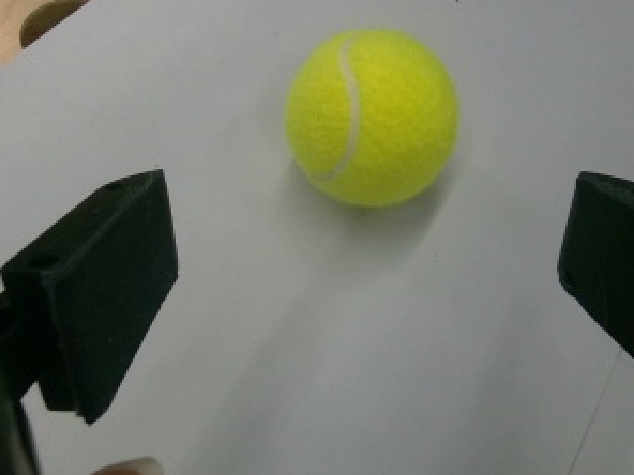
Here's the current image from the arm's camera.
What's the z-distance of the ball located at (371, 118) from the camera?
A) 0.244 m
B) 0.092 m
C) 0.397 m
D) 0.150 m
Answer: D
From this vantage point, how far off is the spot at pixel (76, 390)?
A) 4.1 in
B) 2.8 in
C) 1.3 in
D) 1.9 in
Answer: B
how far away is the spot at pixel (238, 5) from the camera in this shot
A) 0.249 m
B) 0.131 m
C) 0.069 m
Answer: A
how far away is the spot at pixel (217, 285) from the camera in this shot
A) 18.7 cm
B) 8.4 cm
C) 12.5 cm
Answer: A
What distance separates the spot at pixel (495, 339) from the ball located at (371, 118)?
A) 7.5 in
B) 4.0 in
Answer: B
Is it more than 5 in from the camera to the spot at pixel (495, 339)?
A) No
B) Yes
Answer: B
